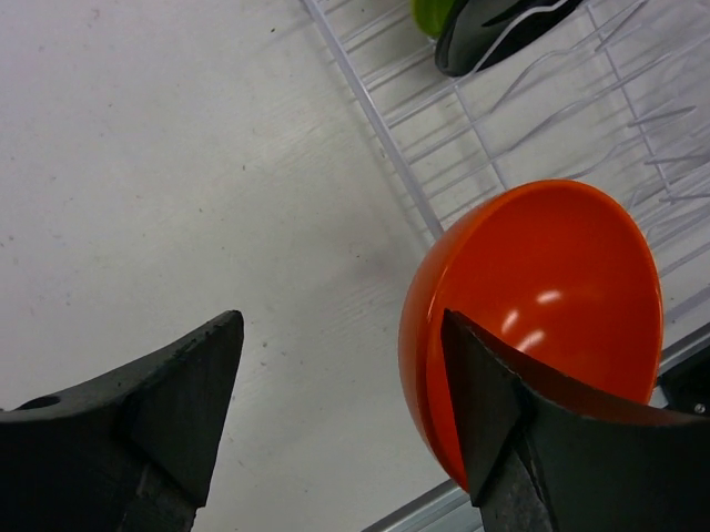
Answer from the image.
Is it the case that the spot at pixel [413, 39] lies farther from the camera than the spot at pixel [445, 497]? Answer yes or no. no
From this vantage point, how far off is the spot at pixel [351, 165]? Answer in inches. I'd say 12.6 inches.
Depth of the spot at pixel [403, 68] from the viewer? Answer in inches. About 12.3 inches from the camera.
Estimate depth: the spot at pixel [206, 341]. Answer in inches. About 4.6 inches.
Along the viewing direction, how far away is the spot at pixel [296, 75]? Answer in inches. 12.0 inches, roughly.
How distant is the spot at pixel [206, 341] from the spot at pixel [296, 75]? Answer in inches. About 9.7 inches apart.
